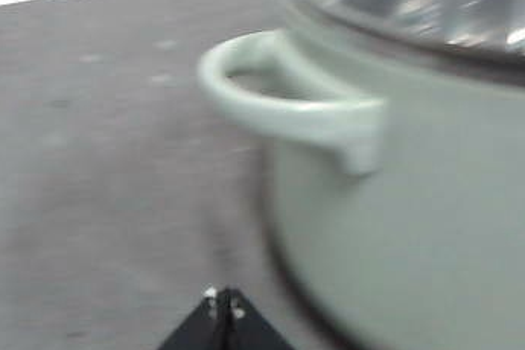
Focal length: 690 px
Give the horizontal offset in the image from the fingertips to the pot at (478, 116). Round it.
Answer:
3 inches right
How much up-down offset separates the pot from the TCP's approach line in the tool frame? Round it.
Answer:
1 inch up
